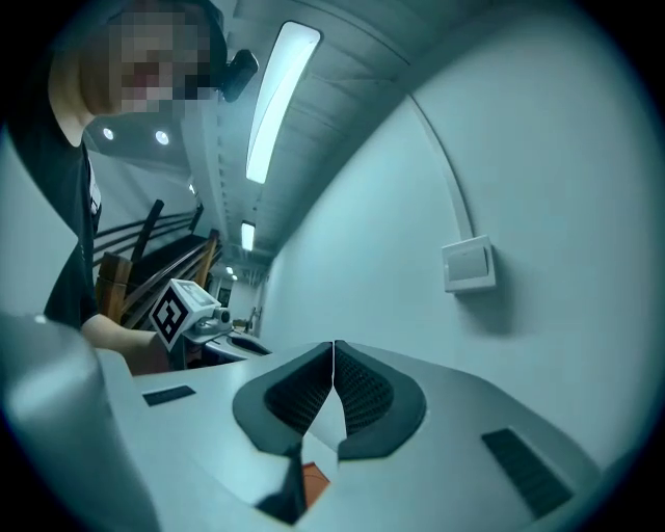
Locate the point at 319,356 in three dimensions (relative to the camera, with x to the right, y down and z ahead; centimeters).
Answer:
(-0.8, 5.6, 8.8)

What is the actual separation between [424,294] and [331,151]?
1456mm

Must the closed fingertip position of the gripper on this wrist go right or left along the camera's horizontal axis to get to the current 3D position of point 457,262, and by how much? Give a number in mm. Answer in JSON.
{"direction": "right", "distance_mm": 217}

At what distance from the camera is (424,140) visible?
14.92 inches

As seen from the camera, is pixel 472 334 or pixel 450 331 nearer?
pixel 472 334

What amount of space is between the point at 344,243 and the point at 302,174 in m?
1.269

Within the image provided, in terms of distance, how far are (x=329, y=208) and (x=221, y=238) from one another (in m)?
2.920

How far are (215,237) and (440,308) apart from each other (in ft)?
10.834

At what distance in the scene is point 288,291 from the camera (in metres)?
1.412

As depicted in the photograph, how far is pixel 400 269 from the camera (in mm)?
389

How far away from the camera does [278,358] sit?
0.259 ft

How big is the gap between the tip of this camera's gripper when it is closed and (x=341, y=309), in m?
0.496

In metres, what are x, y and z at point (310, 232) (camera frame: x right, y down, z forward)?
(-0.186, -0.269, 1.248)

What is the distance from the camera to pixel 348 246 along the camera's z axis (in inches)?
25.71

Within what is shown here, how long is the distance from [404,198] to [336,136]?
113.1cm

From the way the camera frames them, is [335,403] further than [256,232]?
No

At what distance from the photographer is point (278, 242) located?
297.1cm

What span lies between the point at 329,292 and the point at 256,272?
3.335 metres

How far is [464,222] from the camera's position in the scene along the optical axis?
0.251 m

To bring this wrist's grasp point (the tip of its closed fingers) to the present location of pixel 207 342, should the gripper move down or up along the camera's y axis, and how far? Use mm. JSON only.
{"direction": "down", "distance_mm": 40}

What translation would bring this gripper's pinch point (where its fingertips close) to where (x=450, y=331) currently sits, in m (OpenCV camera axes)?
(0.226, 0.071, 0.134)

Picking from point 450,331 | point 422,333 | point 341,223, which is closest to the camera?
point 450,331

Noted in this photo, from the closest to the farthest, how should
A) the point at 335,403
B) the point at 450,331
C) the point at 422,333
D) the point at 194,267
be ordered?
the point at 450,331, the point at 422,333, the point at 335,403, the point at 194,267

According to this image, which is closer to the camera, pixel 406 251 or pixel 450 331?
pixel 450 331

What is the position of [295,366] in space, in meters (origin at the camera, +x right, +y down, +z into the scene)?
(-0.020, 0.053, 0.073)

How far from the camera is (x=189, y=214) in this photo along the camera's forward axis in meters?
2.759

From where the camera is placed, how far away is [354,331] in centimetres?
48.3
